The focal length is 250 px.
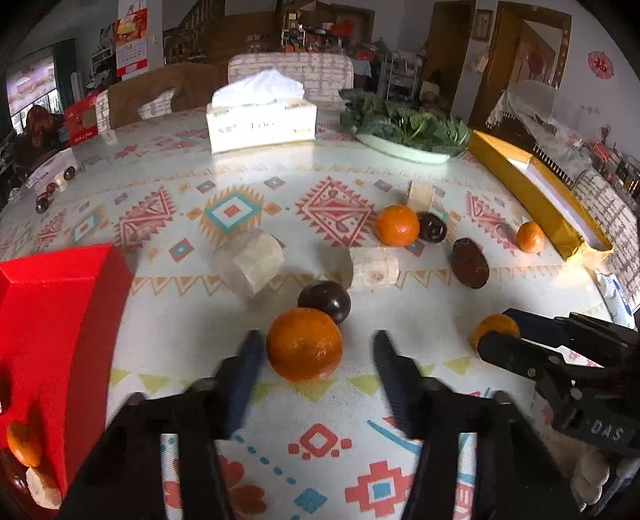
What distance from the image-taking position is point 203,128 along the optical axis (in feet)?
1.16

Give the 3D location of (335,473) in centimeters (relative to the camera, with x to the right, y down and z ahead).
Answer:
(0.8, 10.3, 8.8)

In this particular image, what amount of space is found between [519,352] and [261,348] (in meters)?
0.13

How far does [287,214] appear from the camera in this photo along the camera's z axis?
20.9 cm

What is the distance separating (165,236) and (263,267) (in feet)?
0.36

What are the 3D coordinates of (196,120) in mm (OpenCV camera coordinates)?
(-240, -276, 391)

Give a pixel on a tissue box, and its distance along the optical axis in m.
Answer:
(260, 118), 0.264 m

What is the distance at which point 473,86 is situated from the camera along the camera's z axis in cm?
186.7

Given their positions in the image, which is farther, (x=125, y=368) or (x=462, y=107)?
(x=462, y=107)

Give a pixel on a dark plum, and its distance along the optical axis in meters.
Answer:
(324, 300), 0.128 meters

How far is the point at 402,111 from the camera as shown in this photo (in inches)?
11.50

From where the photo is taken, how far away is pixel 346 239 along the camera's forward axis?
194 millimetres

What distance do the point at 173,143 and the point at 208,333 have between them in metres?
0.34

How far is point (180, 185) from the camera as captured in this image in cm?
23.1

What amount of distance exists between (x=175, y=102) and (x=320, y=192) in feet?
2.36

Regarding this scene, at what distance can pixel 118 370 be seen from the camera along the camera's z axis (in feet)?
0.34

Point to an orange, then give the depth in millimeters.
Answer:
(304, 350), 103 millimeters

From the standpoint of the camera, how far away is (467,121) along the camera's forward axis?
214.8 cm

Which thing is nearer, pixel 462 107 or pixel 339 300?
pixel 339 300

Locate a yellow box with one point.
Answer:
(537, 195)

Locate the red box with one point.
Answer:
(47, 321)

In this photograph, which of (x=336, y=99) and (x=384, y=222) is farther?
(x=336, y=99)
